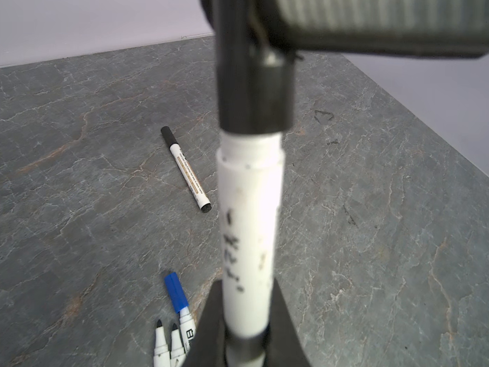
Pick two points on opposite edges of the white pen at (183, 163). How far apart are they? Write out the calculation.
True span ≈ 13.7 cm
Endpoints: (164, 126), (208, 211)
Span in the image = √((208 - 164)² + (211 - 126)²) = 96 px
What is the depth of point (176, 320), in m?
0.232
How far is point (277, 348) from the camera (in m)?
0.068
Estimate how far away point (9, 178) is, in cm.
27.2
